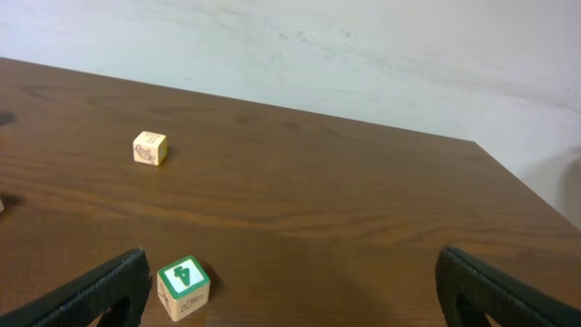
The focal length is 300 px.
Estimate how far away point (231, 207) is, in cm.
33.8
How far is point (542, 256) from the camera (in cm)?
39.0
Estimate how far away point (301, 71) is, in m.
0.595
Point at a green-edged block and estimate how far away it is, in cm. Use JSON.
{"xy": [184, 277], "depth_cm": 22.2}
